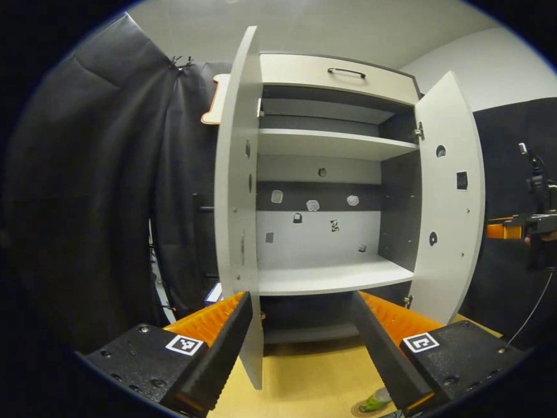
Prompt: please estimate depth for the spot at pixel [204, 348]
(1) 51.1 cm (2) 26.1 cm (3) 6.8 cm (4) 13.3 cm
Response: 3

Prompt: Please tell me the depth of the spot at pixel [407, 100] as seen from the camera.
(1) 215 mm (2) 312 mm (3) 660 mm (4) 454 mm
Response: 4

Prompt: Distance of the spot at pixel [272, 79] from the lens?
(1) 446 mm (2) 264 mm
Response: 1

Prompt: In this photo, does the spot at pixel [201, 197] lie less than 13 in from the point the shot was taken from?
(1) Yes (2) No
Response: 2

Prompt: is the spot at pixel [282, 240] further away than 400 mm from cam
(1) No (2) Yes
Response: 2

